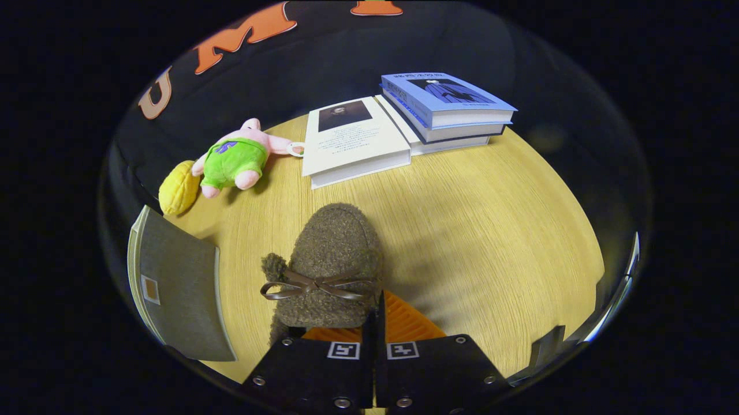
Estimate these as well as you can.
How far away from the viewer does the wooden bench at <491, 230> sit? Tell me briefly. Roughly 0.21 meters.
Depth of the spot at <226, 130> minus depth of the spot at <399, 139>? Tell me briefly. Around 0.18 meters, I think.
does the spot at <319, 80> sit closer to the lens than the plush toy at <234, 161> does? No
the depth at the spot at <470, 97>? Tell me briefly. Approximately 0.22 meters.
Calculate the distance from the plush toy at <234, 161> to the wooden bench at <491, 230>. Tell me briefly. 0.41 meters
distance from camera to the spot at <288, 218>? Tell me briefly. Approximately 0.27 meters.
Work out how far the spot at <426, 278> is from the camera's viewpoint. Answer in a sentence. That's 0.19 meters.
